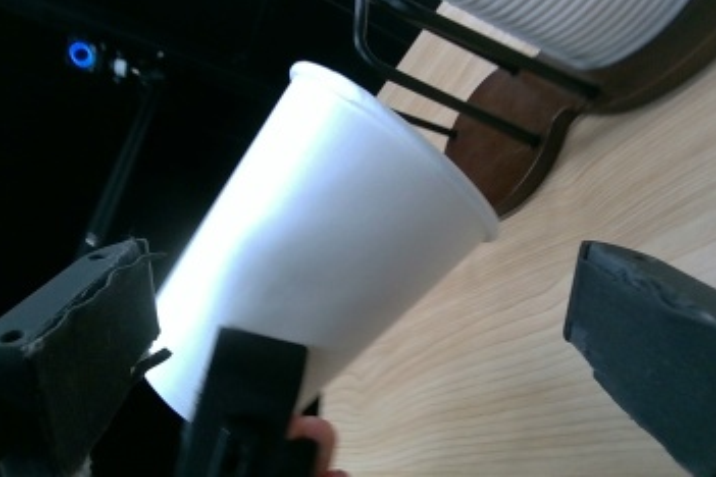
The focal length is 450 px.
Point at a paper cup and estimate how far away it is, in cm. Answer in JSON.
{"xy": [349, 217], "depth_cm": 10.3}
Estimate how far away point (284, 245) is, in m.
0.106
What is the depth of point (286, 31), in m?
1.325
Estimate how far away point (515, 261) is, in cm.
25.5
